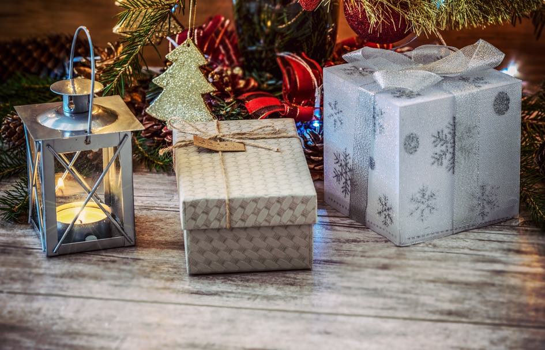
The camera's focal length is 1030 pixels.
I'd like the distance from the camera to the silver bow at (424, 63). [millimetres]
That's 787 millimetres.
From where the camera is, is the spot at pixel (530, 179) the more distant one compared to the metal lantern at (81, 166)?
Yes
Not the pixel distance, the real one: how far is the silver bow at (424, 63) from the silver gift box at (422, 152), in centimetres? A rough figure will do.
~9 centimetres
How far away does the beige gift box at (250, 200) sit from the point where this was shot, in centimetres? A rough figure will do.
Close to 69 centimetres.
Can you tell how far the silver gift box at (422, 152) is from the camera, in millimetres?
About 727 millimetres from the camera.
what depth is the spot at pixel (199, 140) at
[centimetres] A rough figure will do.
About 75 centimetres.
